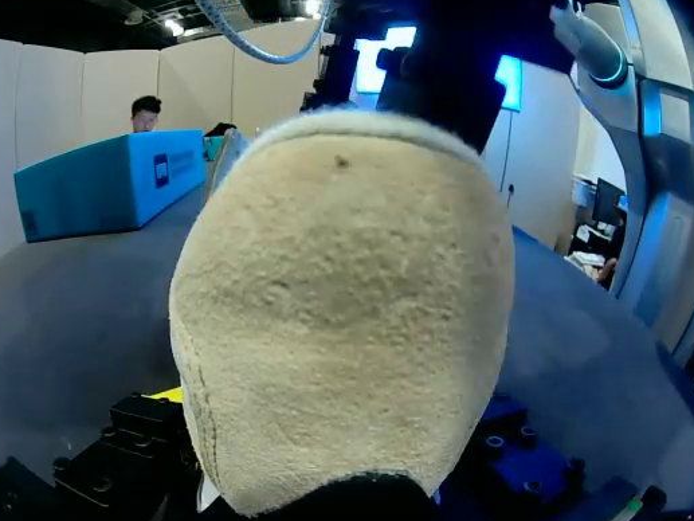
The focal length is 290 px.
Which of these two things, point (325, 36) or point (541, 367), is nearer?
point (541, 367)

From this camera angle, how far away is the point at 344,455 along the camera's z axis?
45mm

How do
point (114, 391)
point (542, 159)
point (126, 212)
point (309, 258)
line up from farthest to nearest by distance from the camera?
point (542, 159) → point (126, 212) → point (114, 391) → point (309, 258)

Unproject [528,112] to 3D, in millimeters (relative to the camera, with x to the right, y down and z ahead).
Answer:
(1634, -1319, 1888)

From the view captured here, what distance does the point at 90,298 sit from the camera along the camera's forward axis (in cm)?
17.4

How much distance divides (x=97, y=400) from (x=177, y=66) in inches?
116.25

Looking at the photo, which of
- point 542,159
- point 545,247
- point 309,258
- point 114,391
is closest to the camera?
point 309,258

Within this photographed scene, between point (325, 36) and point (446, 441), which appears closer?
point (446, 441)

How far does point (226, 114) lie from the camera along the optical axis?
206.8 cm

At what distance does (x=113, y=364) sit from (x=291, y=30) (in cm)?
251.7

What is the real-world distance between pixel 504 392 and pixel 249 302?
0.523ft

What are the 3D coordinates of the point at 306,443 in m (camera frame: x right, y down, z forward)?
(-0.007, 0.034, 0.045)

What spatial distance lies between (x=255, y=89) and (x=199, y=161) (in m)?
1.88

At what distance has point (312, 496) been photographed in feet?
0.14

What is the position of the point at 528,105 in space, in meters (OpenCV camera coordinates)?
(1.636, -1.378, 1.861)

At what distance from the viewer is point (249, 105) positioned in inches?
80.18

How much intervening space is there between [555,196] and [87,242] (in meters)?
3.12

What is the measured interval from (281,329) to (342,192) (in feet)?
0.08

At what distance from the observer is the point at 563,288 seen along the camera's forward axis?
266mm

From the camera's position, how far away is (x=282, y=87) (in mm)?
1975

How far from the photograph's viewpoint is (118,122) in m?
1.71

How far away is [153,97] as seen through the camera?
1.26 metres

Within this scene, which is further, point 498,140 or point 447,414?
point 498,140
